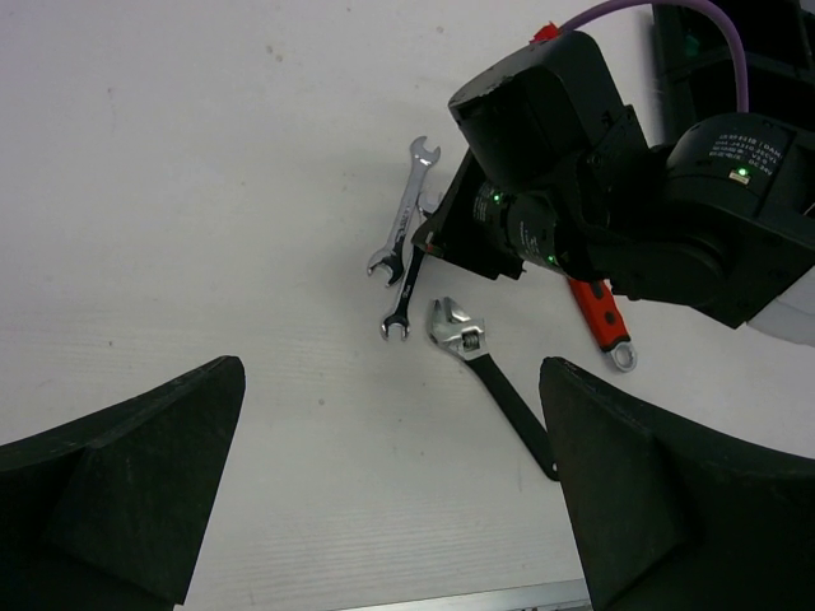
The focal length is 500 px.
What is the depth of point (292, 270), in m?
0.40
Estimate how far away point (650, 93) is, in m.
0.60
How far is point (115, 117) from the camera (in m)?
0.38
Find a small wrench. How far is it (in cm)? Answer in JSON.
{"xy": [389, 255], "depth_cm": 43.0}
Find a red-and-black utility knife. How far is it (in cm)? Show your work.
Pixel: (595, 299)
Endpoints: (590, 329), (620, 314)
Size in the image = √((620 − 590)² + (329 − 314)²) = 34 px
Physical size ≈ 3.4 cm
Distance = focal length × physical size ÷ size in the image = 500 × 3.4 ÷ 34 = 50.0 cm
